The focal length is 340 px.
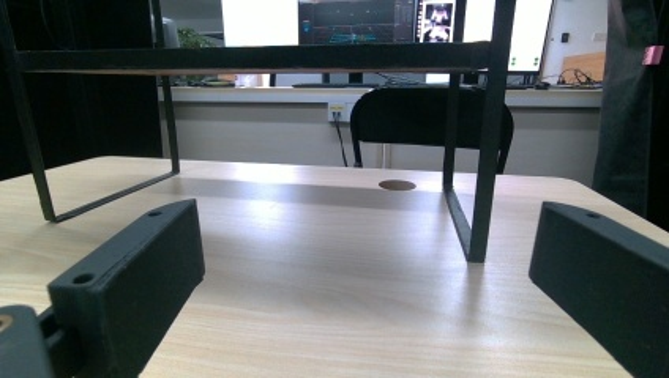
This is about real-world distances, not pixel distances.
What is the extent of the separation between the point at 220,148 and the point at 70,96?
63.5 cm

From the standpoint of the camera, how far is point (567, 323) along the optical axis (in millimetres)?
223

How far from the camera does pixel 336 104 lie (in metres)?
1.572

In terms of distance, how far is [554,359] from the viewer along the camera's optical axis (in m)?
0.194

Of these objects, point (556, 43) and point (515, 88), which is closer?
point (515, 88)

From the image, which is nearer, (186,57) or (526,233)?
(186,57)

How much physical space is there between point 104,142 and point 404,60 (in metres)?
1.646

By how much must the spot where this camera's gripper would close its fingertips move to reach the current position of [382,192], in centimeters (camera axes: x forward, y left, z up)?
(37.2, -6.0, 0.1)

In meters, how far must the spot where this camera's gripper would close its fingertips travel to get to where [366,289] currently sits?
0.166

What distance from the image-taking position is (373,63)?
240 mm

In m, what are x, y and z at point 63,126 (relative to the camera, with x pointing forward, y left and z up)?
(1.376, 1.089, 0.251)

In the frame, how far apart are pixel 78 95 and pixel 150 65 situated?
1.408 m

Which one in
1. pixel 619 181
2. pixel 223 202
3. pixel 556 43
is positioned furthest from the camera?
pixel 556 43

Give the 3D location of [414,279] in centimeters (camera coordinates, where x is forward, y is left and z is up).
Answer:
(27.4, -6.4, -7.3)

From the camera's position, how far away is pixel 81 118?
4.587 ft

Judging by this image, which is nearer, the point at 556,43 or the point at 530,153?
the point at 530,153

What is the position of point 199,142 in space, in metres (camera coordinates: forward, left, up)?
(1.761, 0.688, 0.239)

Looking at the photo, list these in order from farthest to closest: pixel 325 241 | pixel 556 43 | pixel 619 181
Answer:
1. pixel 556 43
2. pixel 619 181
3. pixel 325 241

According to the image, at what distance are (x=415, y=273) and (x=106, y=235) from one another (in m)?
0.311

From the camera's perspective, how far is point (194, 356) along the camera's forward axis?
197 millimetres

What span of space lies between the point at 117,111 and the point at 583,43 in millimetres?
4673

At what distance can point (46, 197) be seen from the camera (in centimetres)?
38.6

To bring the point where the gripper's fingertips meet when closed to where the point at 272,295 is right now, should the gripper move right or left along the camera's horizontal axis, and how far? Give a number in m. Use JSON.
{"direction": "left", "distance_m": 0.054}

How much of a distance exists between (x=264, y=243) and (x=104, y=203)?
257mm

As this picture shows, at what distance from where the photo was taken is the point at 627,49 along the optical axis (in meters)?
1.104

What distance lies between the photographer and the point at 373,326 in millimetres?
221

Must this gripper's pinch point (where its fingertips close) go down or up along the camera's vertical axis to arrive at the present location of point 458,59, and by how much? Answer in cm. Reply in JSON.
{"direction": "up", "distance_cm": 9.1}
